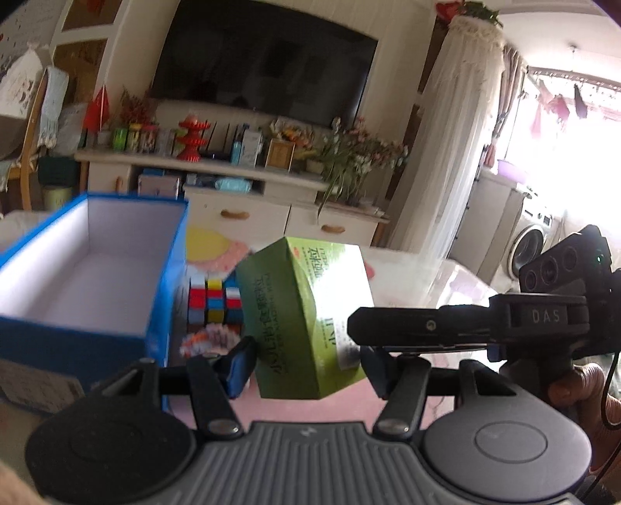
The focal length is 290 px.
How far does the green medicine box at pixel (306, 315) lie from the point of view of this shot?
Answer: 12.3 centimeters
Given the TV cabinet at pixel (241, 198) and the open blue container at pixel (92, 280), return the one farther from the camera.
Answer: the TV cabinet
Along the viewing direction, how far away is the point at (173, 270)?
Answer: 24.3 centimeters
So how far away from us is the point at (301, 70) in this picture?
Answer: 133.7 centimeters
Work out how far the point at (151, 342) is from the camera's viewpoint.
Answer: 14.2 centimeters
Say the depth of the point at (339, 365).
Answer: 12.9 centimeters
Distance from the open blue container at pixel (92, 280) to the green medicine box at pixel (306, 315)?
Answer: 30.8 centimeters
